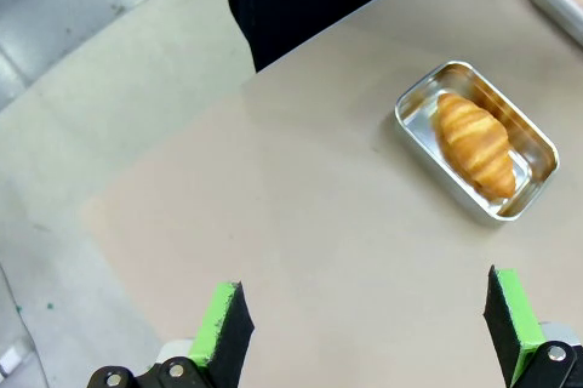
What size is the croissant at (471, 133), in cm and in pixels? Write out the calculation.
Actual size: about 11.6 cm
Opposite edges: (466, 99), (482, 194)
Size in the image = sqrt((482 - 466)^2 + (194 - 99)^2) = 96 px
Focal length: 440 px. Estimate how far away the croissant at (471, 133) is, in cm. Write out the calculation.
Depth = focal length * actual size / size in the image = 440 * 11.6 / 96 = 53.2 cm
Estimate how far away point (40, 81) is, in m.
1.452
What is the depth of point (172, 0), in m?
1.662
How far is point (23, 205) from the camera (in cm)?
127.1
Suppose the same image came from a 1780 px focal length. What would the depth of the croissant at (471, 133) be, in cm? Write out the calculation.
Depth = focal length * actual size / size in the image = 1780 * 11.6 / 96 = 215.1 cm
